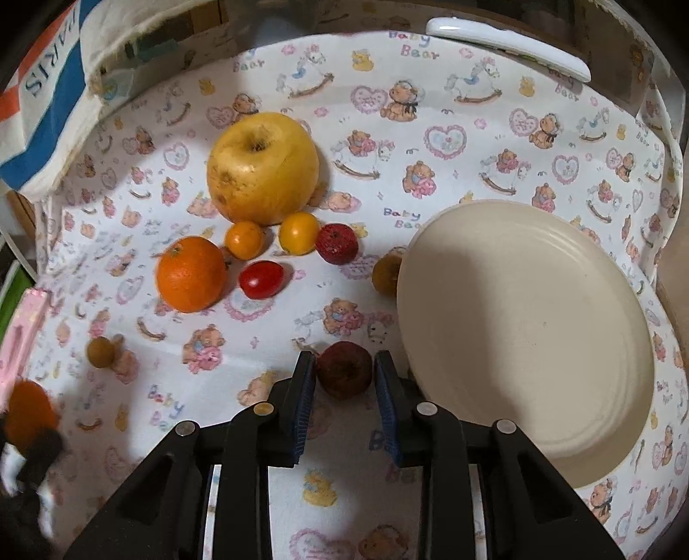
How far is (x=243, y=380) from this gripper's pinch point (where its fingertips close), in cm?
5.6

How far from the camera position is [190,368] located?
13.4 cm

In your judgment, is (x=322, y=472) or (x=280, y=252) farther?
(x=280, y=252)

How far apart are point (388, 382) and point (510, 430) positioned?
49 mm

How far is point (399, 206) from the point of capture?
0.697 ft

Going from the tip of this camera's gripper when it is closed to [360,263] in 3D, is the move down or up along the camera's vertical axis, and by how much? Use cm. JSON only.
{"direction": "up", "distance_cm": 5.4}

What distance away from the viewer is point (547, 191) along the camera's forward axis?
18.9cm

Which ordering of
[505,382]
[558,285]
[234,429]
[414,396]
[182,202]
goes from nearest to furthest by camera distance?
[234,429] → [414,396] → [505,382] → [558,285] → [182,202]

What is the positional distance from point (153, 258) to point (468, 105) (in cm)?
30.5

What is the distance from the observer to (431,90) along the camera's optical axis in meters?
0.151

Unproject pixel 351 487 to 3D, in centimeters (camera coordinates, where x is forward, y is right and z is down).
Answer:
(9.4, 0.3, 8.8)

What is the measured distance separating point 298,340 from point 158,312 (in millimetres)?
115

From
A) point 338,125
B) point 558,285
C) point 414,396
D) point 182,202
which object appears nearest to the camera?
point 414,396

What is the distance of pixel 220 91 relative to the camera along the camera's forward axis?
0.161m

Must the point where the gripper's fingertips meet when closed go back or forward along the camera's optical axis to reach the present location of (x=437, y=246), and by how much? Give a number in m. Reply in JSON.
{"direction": "forward", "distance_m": 0.023}

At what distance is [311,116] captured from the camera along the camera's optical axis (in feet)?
0.611

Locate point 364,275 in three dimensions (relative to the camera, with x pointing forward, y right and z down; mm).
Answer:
(168, 13, -9)

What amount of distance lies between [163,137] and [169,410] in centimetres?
25.6

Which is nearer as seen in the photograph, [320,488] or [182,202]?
[320,488]

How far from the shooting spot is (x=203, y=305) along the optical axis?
15.1 cm

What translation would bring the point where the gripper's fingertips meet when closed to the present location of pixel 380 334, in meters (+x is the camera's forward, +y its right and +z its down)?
(0.013, 0.019, -0.013)

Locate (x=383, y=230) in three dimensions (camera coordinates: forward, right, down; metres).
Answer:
(0.195, 0.030, -0.045)

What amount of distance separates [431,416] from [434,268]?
91mm

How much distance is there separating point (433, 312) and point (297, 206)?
0.123m

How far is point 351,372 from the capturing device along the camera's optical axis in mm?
113

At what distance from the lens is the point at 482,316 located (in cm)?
13.5

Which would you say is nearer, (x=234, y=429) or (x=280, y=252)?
(x=234, y=429)
